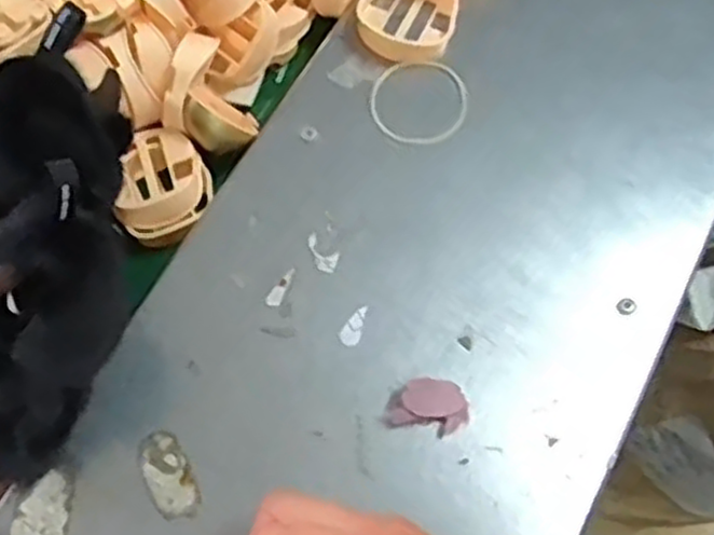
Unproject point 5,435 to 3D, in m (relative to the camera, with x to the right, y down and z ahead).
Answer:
(-0.155, 0.074, 0.333)

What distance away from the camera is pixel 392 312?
408 mm

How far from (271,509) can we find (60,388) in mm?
108

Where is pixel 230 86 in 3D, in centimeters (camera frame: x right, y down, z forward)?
(-7.8, -10.8, 48.1)

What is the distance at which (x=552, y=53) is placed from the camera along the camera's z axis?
49.4 cm

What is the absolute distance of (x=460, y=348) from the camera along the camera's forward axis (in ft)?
1.32

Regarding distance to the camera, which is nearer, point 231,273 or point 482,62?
point 231,273

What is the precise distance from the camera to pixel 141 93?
43.2cm

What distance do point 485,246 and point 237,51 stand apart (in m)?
0.18

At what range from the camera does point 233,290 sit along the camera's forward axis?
0.40 metres

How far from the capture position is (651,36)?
0.51 m

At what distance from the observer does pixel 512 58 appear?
19.10 inches

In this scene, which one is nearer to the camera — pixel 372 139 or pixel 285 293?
pixel 285 293

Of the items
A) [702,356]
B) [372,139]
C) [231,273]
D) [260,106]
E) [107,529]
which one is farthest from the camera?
[702,356]

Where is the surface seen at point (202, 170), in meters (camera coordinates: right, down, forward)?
(-0.088, -0.054, 0.443)

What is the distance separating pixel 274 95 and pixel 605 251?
21.8cm

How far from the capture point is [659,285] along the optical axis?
0.42 meters

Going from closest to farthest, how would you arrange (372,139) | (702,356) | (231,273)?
(231,273), (372,139), (702,356)

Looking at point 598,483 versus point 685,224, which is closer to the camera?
point 598,483

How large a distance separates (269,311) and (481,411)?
116mm

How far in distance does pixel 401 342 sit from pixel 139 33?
0.22m

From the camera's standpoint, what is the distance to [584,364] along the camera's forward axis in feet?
1.32

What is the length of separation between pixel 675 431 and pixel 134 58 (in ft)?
2.11
